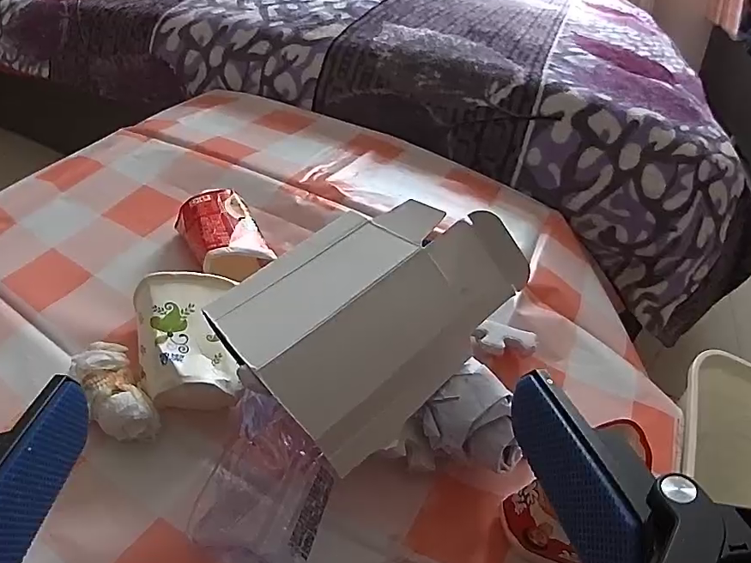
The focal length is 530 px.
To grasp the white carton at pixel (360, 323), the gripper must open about 103mm.
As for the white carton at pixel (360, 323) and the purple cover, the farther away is the purple cover.
